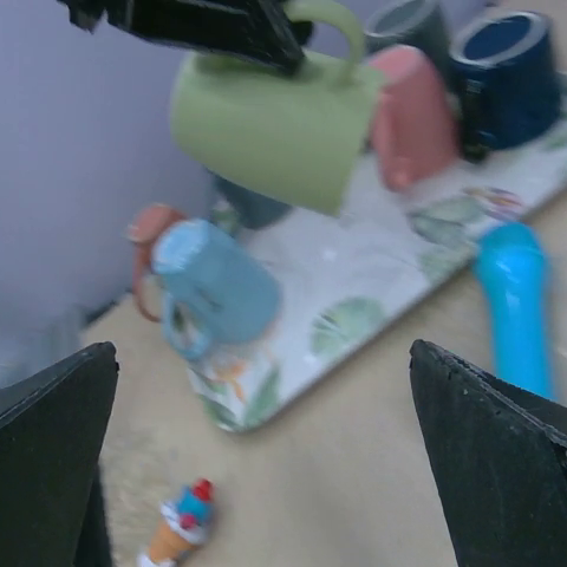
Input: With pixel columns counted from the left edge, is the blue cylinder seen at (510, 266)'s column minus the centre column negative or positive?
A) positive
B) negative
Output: A
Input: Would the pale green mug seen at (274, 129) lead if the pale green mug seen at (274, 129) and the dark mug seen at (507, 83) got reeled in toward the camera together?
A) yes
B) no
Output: A
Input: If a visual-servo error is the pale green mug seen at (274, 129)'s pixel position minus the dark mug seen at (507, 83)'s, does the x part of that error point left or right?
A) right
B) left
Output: B
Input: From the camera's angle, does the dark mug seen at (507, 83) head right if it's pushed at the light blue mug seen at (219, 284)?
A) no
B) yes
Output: A
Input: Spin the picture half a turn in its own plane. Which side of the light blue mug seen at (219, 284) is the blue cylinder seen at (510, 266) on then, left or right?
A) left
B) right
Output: A
